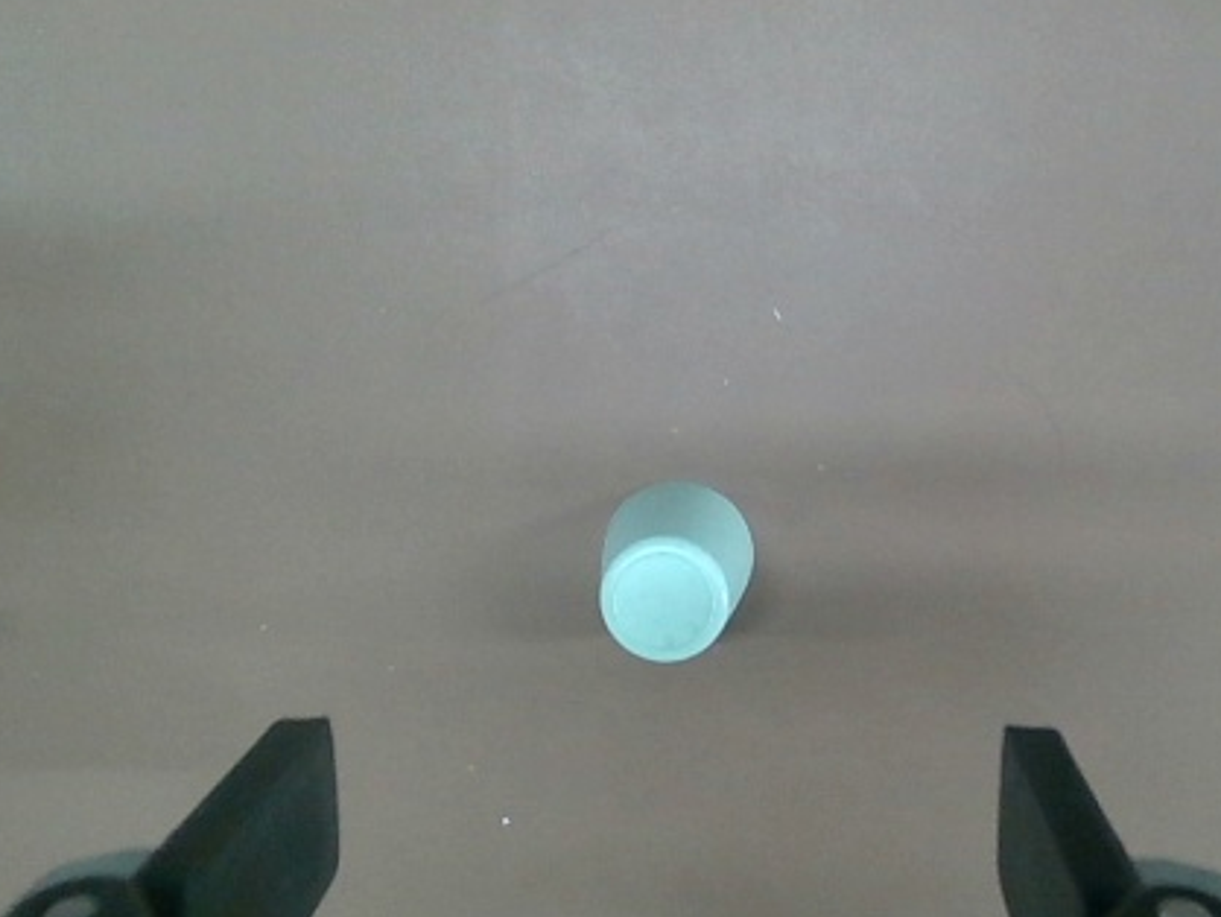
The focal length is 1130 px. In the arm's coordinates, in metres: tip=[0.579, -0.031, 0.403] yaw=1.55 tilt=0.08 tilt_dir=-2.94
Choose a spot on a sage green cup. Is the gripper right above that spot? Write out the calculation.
Sage green cup: pixel (679, 568)
Going straight down, the gripper lands at: (741, 431)
Offset right in the picture ≈ -0.025 m
Offset up in the picture ≈ -0.049 m
Picture right, in the arm's axes = (cos(yaw), sin(yaw)) = (cos(1.55), sin(1.55)) = (0.021, 1.000)
Picture up, in the arm's axes = (-sin(yaw), cos(yaw)) = (-1.000, 0.021)
Move = offset right × picture right + offset up × picture up = -0.025 × (0.021, 1.000) + (-0.049) × (-1.000, 0.021) = (0.048, -0.026) m
Goal = tip + move = (0.579, -0.031) + (0.048, -0.026) = (0.627, -0.057) m
Length of the move = √(0.048² + (-0.026)²) = 0.055 m
Lined up (within 0.02 m)? 0.055 ≥ 0.02, so no
